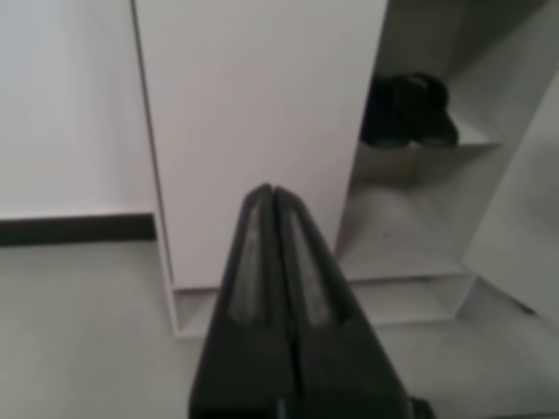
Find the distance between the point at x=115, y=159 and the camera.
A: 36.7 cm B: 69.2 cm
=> B: 69.2 cm
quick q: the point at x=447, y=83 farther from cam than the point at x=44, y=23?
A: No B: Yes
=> B: Yes
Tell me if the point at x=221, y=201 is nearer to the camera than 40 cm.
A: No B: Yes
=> A: No
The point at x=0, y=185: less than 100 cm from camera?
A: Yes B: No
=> A: Yes
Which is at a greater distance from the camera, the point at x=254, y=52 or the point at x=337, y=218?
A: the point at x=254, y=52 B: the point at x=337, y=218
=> B: the point at x=337, y=218
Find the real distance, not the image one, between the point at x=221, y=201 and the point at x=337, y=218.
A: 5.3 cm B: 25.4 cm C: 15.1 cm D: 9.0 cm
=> C: 15.1 cm
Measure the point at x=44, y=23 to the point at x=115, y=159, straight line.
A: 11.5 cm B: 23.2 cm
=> B: 23.2 cm
